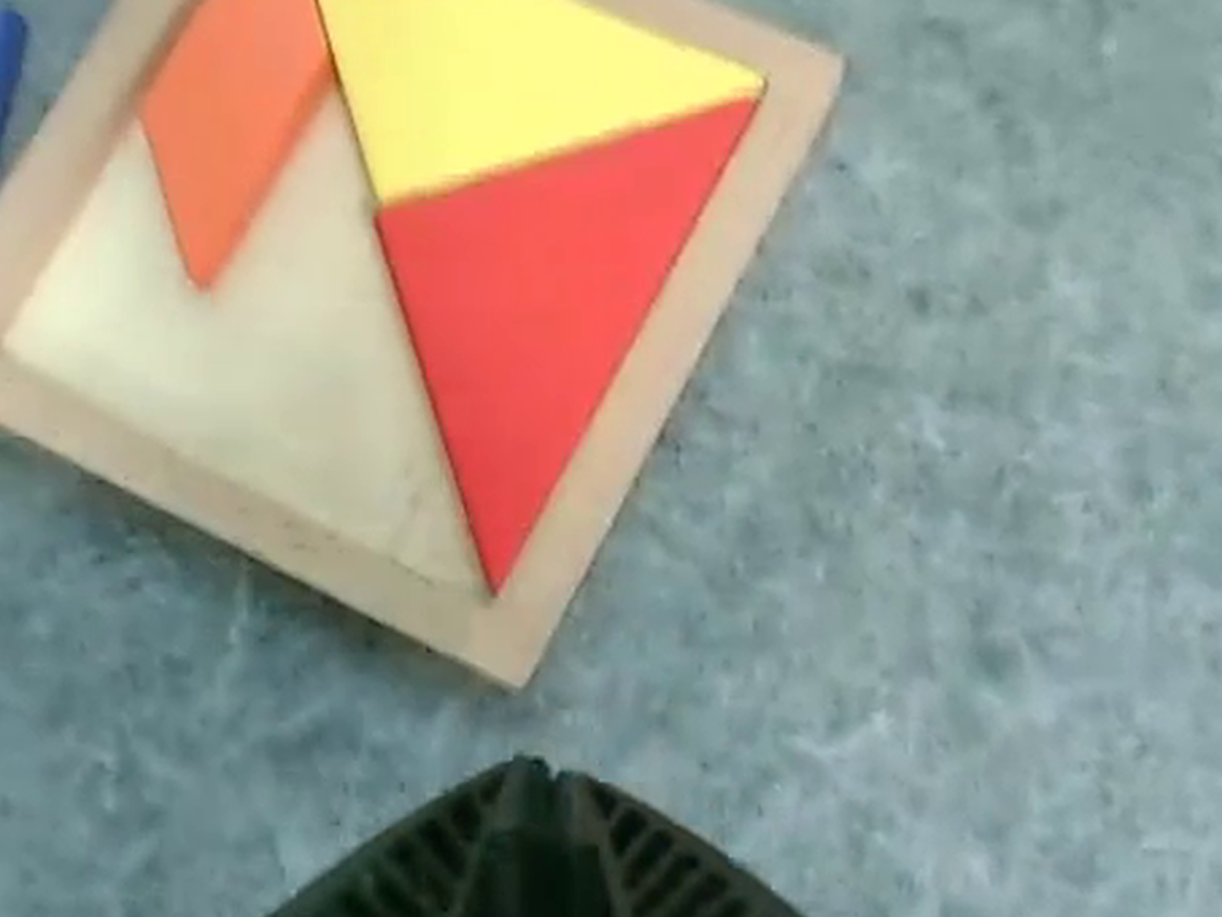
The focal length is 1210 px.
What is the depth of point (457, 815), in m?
0.119
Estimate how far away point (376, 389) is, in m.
0.208
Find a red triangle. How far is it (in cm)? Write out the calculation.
Position in the image: (530, 268)
Opposite edges: (379, 213), (629, 347)
Apparent size = sqrt((629 - 379)**2 + (347 - 213)**2) = 284 px
True size ~ 4.8 cm
Distance = focal length * true size / apparent size = 1210 * 4.8 / 284 = 20.5 cm
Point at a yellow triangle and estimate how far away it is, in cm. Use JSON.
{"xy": [476, 68], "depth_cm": 21.0}
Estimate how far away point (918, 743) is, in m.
0.194
